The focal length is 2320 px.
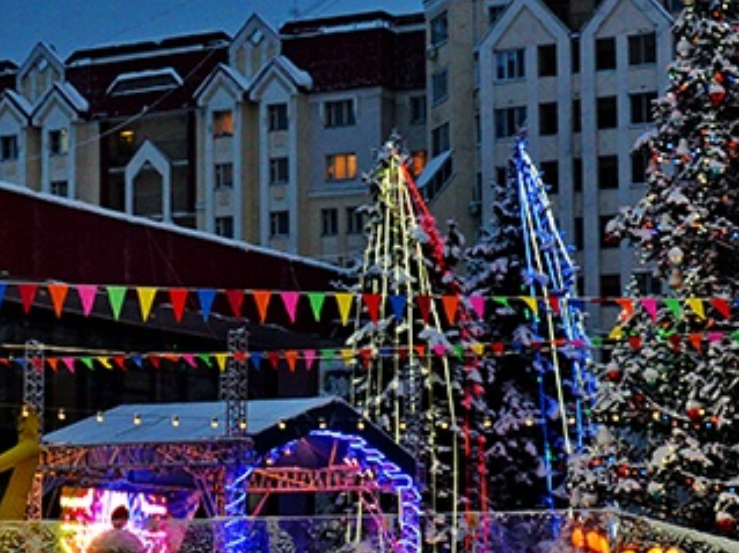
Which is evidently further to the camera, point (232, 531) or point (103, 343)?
point (103, 343)

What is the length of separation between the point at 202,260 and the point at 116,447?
56.6 feet

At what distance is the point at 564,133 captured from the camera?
7789 centimetres

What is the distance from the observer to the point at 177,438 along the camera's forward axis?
33701 mm

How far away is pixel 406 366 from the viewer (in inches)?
2031

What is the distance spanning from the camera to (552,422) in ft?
185

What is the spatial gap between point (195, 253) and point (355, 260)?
12.1 metres

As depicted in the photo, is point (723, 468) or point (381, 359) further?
point (381, 359)

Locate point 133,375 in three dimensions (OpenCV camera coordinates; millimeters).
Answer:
(-5403, 2275, 52883)

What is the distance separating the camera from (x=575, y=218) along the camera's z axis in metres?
77.5

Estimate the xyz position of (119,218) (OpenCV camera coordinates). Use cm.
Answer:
(-513, -119, 4750)

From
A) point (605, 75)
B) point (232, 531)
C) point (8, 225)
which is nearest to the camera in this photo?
point (232, 531)

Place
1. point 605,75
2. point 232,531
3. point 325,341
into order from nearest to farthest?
point 232,531 < point 325,341 < point 605,75

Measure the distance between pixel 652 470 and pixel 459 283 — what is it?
30013mm

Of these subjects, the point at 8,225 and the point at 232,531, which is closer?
the point at 232,531

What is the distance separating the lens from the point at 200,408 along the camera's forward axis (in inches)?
1467

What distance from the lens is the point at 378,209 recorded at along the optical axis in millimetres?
45931

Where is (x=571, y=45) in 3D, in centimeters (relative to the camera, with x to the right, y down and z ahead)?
(667, -768, 7803)

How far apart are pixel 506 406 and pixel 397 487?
66.6 ft

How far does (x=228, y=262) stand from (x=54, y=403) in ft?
16.0

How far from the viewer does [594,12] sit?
78494 mm

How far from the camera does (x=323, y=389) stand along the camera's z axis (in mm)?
69582

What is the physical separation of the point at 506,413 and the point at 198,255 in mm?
9807
